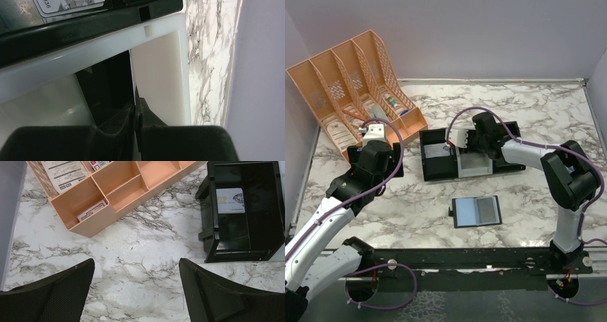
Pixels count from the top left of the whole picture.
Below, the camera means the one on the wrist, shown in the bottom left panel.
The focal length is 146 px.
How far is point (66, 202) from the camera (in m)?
0.268
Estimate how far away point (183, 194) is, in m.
0.329
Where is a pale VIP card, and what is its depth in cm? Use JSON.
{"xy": [230, 200], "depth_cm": 31.8}
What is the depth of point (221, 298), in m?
0.072
